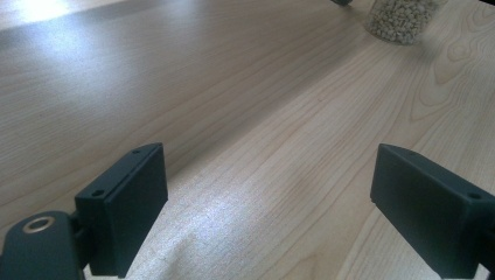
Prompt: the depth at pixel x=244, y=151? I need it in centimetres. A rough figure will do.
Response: Roughly 16 centimetres from the viewpoint.

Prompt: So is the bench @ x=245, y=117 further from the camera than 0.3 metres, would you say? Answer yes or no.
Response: No.

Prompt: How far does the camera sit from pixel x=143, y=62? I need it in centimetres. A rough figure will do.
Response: Roughly 21 centimetres from the viewpoint.

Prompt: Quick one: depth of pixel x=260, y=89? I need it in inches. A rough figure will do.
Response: Roughly 8 inches.

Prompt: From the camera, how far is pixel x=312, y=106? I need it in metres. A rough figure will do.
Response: About 0.20 metres from the camera.

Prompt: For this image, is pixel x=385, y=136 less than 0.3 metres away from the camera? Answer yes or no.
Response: Yes.

